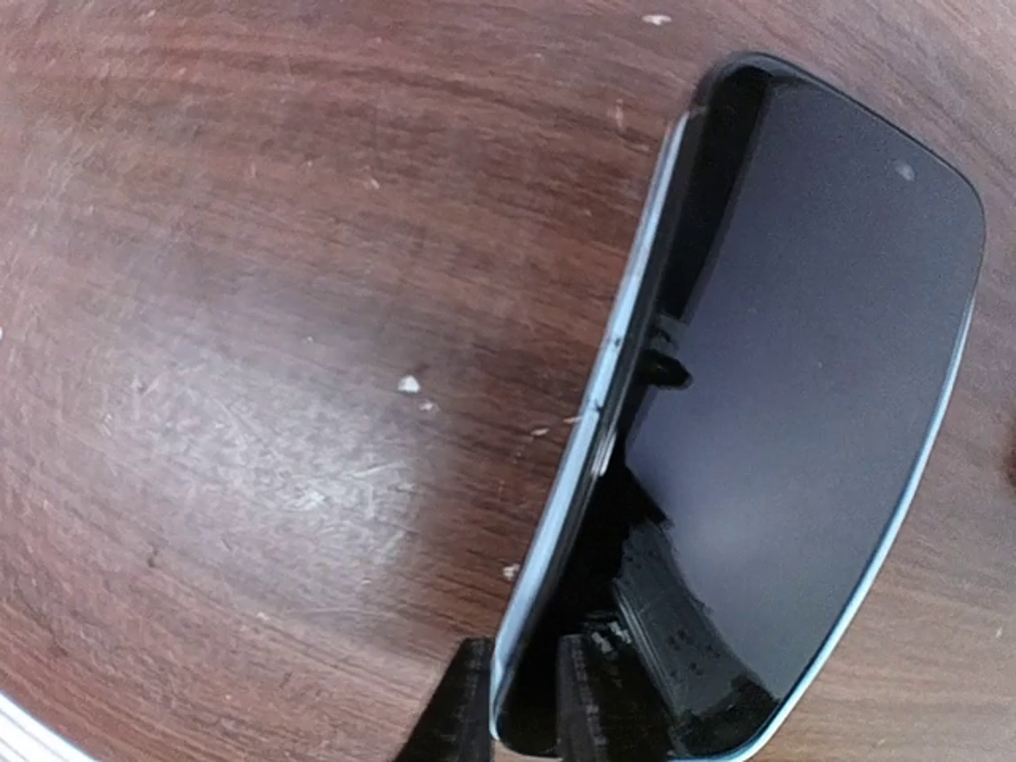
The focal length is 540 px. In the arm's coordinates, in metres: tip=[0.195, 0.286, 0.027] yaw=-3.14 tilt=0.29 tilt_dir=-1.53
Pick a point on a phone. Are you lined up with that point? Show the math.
Phone: at (773, 372)
Where the gripper would land: (524, 650)
Error right in the picture: about 0.047 m
Error up in the picture: about 0.054 m
Picture right, in the arm's axes = (cos(yaw), sin(yaw)) = (cos(-3.14), sin(-3.14)) = (-1.000, -0.002)
Picture up, in the arm's axes = (-sin(yaw), cos(yaw)) = (0.002, -1.000)
Move = error right * picture right + error up * picture up = 0.047 * (-1.000, -0.002) + 0.054 * (0.002, -1.000) = (-0.047, -0.054) m
New position = tip + move = (0.195, 0.286) + (-0.047, -0.054) = (0.148, 0.232) m
Distance to move = sqrt((-0.047)^2 + (-0.054)^2) = 0.072 m
Lined up (within 0.02 m)? 0.072 >= 0.02, so no
